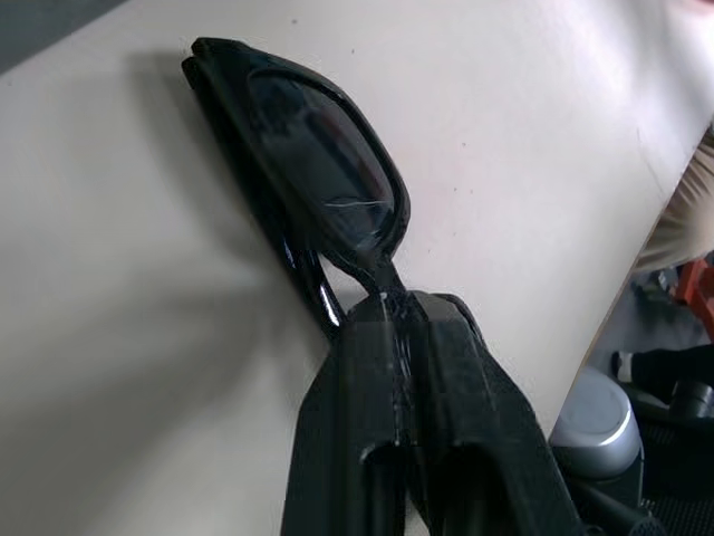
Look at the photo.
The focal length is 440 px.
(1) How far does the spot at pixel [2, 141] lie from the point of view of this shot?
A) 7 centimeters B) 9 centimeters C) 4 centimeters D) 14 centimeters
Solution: B) 9 centimeters
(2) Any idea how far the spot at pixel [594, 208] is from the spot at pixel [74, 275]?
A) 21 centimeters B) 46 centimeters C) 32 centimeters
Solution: A) 21 centimeters
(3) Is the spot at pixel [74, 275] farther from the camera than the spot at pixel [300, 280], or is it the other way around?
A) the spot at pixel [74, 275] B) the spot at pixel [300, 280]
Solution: B) the spot at pixel [300, 280]
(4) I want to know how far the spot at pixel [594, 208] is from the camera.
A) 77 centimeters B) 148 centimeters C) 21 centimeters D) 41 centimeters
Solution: C) 21 centimeters
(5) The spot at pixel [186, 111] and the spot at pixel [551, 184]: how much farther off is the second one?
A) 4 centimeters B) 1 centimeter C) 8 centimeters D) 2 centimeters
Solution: C) 8 centimeters
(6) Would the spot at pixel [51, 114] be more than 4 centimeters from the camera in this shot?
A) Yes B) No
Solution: A) Yes
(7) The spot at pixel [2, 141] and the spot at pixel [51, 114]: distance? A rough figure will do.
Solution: 1 centimeter
